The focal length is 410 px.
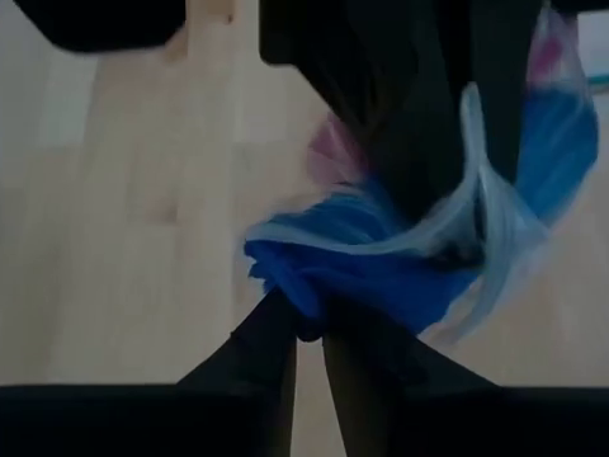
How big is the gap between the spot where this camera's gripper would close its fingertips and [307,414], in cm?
17.4

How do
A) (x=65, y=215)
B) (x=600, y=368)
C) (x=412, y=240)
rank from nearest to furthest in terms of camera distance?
(x=412, y=240), (x=600, y=368), (x=65, y=215)

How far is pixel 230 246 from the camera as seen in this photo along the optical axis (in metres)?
0.29

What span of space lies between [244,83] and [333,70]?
0.884ft

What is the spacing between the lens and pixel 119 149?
32.6 centimetres

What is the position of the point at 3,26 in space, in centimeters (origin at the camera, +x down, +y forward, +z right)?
(-20.0, 38.0, -29.7)

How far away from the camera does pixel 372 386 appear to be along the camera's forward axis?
7.1 cm

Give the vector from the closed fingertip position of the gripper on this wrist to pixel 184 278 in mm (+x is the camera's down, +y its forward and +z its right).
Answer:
(17, 178, -87)

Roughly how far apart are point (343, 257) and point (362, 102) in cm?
3.5

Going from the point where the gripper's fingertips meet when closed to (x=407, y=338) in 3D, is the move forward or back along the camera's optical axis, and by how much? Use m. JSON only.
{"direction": "back", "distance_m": 0.034}

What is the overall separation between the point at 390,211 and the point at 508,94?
33 mm

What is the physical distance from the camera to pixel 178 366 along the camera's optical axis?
26.6cm

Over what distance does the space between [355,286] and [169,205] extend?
0.794 ft

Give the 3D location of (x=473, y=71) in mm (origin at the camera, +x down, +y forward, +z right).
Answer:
(-28, 77, 30)

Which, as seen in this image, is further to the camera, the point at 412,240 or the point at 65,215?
the point at 65,215

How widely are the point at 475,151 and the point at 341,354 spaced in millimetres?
48

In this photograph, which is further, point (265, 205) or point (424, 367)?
point (265, 205)

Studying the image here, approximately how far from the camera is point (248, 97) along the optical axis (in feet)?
1.11

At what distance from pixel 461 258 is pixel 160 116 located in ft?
1.00

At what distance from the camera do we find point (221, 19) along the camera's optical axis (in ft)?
1.21

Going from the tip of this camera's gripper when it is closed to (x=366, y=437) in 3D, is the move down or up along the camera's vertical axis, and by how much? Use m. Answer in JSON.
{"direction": "down", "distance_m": 0.019}

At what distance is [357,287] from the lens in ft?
0.32

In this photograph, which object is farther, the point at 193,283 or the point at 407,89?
the point at 193,283

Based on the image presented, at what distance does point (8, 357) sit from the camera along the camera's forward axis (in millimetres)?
270

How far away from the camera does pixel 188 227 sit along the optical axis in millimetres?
301

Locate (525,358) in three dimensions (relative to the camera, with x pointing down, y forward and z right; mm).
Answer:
(80, 264, 136)

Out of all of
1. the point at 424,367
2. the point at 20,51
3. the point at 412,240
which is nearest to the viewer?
the point at 424,367
